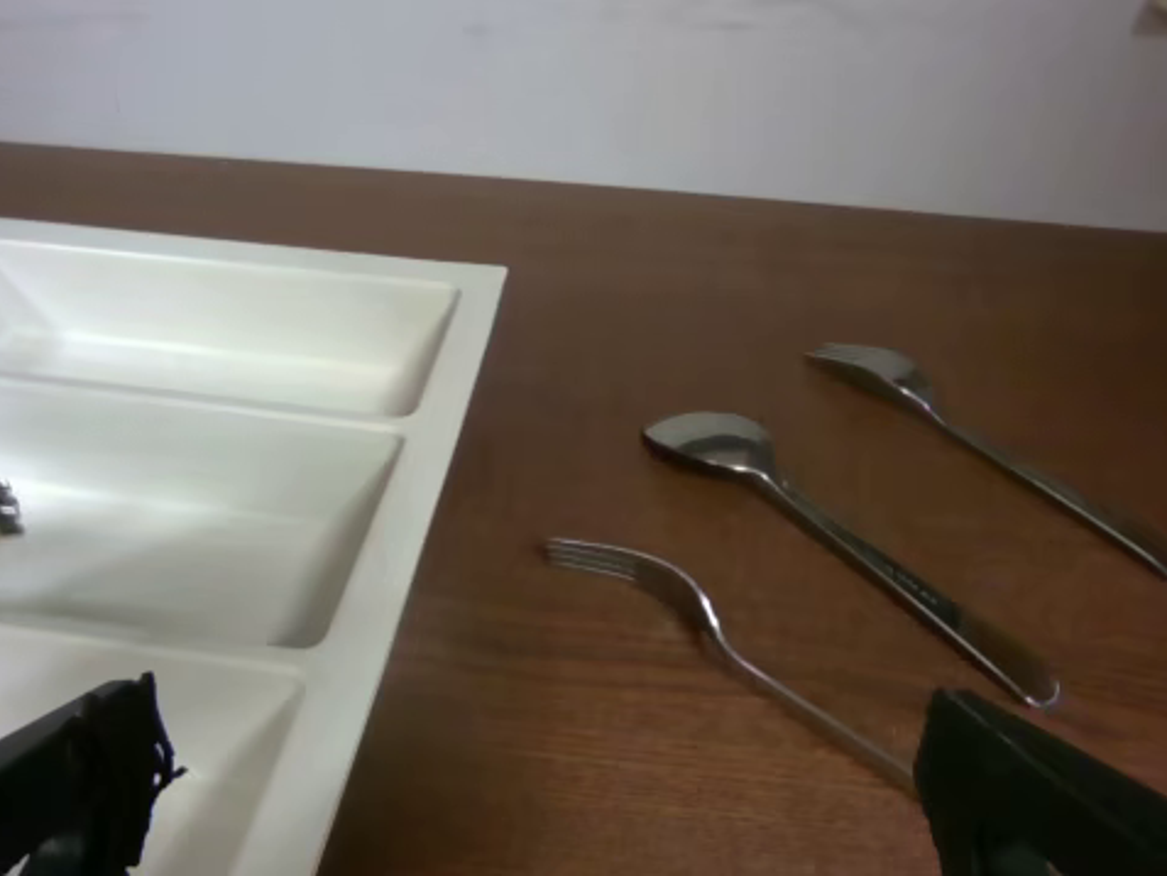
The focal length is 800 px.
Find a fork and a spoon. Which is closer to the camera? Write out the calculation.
Fork: at (879, 370), depth: about 39.9 cm
Spoon: at (718, 444), depth: about 35.2 cm
Comparison: 35.2 < 39.9
Closer to the camera: spoon
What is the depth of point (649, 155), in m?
0.574
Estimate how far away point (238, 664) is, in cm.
22.0
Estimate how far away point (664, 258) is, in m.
0.508
